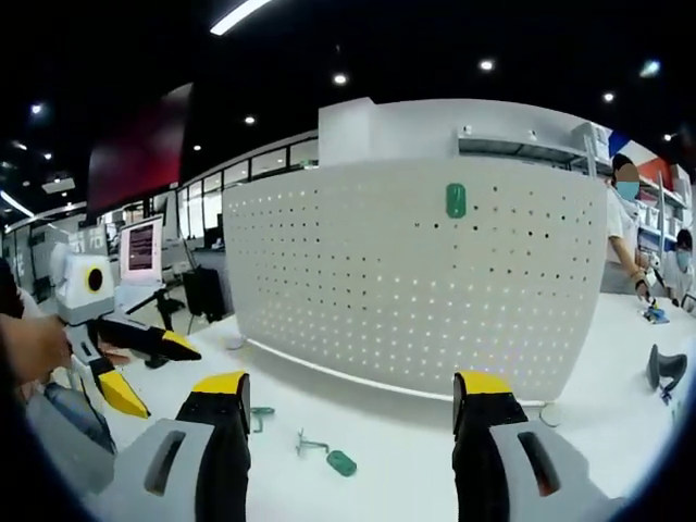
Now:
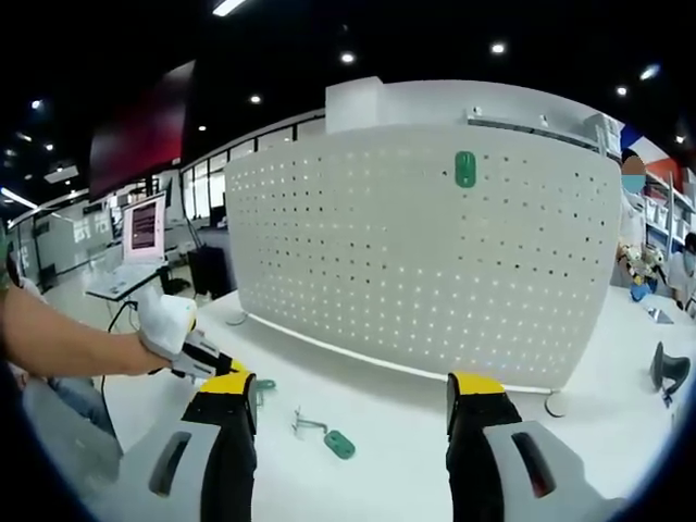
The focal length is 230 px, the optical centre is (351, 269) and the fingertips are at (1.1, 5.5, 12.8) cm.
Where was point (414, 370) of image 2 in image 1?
[410, 390]
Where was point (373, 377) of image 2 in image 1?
[372, 399]
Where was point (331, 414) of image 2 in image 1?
[332, 435]
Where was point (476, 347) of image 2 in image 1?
[470, 366]
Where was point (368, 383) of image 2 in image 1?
[367, 405]
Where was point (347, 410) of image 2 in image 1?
[348, 430]
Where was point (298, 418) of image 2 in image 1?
[301, 439]
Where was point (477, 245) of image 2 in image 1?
[468, 272]
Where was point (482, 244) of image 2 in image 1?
[473, 271]
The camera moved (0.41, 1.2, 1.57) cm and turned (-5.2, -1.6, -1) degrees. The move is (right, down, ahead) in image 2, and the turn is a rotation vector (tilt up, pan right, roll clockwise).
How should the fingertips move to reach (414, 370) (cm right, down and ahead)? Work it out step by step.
Match in image 1: (410, 390)
Lens distortion: too large to triangulate
Depth by eye: about 34.7 cm
Right of the camera: about 10.5 cm
Down from the camera: about 16.9 cm
Offset = (right, down, depth) - fingertips = (10.5, 16.9, 34.7) - (1.1, 5.5, 12.8) = (9.4, 11.4, 21.9) cm
Between the fingers? no
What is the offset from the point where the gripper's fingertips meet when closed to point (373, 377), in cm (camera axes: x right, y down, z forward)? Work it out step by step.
Match in image 1: (372, 399)
Lens distortion: too large to triangulate
Depth by eye: about 34.5 cm
Right of the camera: about 3.6 cm
Down from the camera: about 17.8 cm
Offset = (right, down, depth) - fingertips = (3.6, 17.8, 34.5) - (1.1, 5.5, 12.8) = (2.5, 12.3, 21.7) cm
Between the fingers? no
